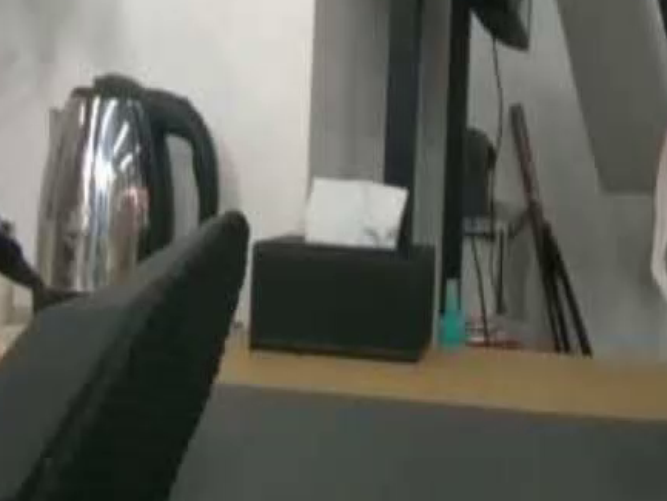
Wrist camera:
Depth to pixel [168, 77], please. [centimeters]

105.6 cm

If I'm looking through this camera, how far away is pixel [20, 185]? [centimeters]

113.3 cm

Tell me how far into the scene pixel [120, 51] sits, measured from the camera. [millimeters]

1075 mm

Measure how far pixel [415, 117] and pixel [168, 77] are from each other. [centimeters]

33.6 cm

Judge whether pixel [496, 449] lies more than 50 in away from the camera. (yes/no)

no

